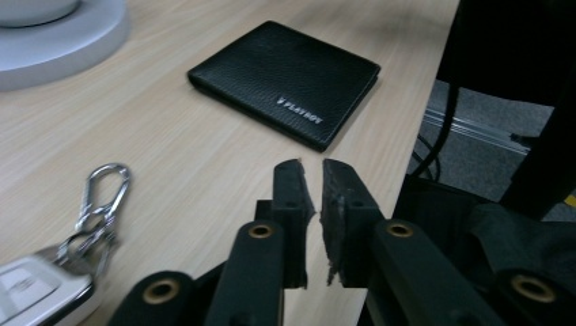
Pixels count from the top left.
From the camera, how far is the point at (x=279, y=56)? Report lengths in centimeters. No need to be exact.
I'd estimate 24 cm.
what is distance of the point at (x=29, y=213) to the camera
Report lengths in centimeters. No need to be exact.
Estimated at 15 cm.
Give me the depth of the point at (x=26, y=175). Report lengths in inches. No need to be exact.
Approximately 6 in.
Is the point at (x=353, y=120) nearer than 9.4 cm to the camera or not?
No.
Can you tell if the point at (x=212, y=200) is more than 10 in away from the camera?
No.
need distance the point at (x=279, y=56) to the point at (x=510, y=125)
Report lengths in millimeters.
Straight line: 1309 mm.
